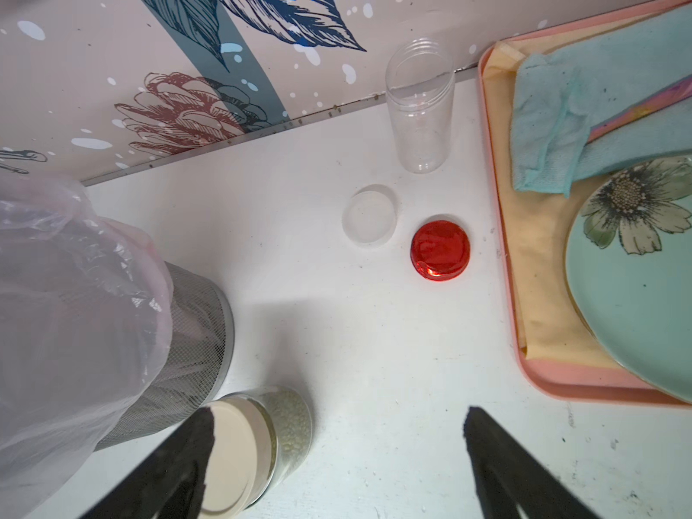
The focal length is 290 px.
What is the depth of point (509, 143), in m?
0.333
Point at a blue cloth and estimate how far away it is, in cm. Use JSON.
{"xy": [581, 83], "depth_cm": 30.8}
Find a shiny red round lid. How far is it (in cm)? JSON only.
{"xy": [440, 247], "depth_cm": 32.2}
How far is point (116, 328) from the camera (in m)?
0.211
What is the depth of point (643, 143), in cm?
27.7
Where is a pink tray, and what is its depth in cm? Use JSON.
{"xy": [567, 381], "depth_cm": 26.4}
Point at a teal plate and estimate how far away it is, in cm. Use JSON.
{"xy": [659, 236], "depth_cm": 26.1}
